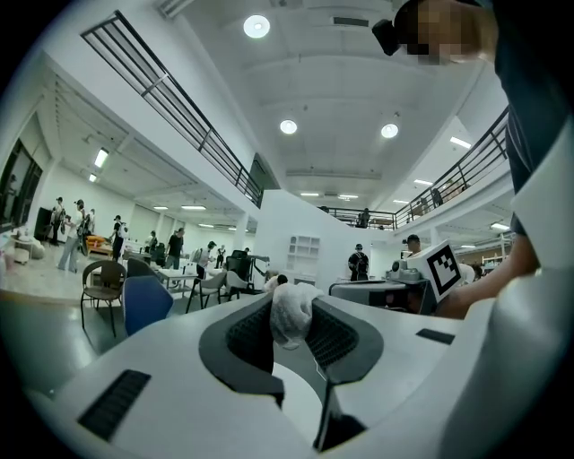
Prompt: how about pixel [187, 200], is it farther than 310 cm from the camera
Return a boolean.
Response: True

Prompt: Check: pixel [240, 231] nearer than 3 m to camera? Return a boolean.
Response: False

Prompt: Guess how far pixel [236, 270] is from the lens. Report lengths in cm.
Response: 301.4

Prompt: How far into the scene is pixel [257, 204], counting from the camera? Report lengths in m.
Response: 6.044

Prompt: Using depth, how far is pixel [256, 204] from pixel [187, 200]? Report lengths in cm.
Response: 291.1

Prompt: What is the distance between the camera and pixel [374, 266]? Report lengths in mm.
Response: 6375

